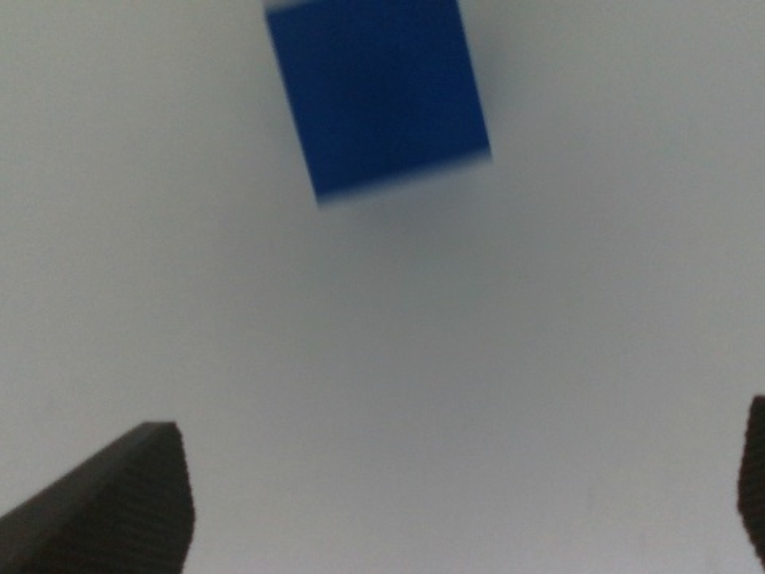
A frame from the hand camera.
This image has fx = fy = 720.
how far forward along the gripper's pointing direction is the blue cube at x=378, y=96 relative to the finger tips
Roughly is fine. ~0.09 m
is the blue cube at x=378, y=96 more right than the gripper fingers no
